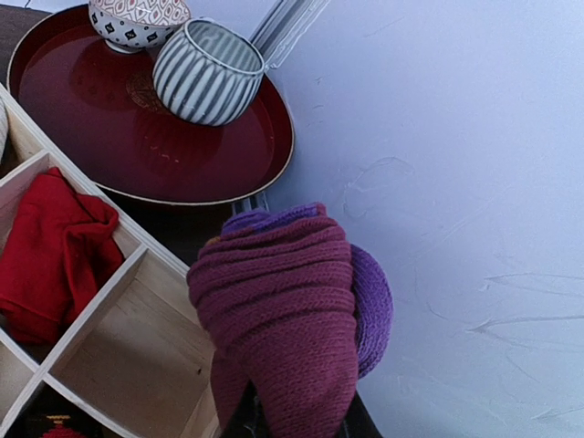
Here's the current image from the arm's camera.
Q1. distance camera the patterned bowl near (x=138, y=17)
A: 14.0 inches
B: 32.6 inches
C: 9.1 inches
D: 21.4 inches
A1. C

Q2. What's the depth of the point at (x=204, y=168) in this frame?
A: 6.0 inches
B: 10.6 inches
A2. B

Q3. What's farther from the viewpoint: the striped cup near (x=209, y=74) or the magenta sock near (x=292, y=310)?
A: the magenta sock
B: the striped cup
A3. B

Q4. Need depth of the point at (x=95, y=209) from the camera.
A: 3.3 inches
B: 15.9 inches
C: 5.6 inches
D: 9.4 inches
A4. C

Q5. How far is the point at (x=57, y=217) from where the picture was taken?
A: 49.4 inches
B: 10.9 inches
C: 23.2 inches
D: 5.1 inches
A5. D

